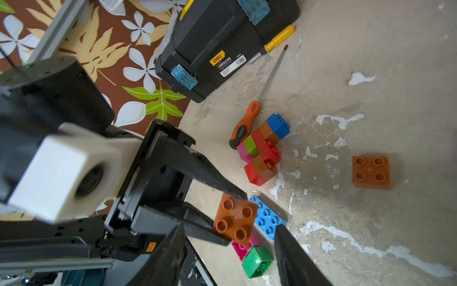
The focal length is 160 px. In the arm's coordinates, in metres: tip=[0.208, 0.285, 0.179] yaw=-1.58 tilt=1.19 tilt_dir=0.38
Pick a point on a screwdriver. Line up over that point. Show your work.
Screwdriver: pixel (243, 126)
Going straight down, the gripper lands at: (322, 245)
Error right in the image ≈ -0.088 m
Error up in the image ≈ 0.201 m
Image right, in the arm's axes = (cos(yaw), sin(yaw)) = (cos(-1.58), sin(-1.58)) = (-0.009, -1.000)
Image up, in the arm's axes = (-sin(yaw), cos(yaw)) = (1.000, -0.009)
Move = error right × image right + error up × image up = -0.088 × (-0.009, -1.000) + 0.201 × (1.000, -0.009) = (0.202, 0.086) m
New position = tip + move = (0.208, 0.285) + (0.202, 0.086) = (0.410, 0.371) m
Length of the move = √(0.202² + 0.086²) = 0.220 m
Lined up already (within 0.02 m)? 0.220 ≥ 0.02, so no
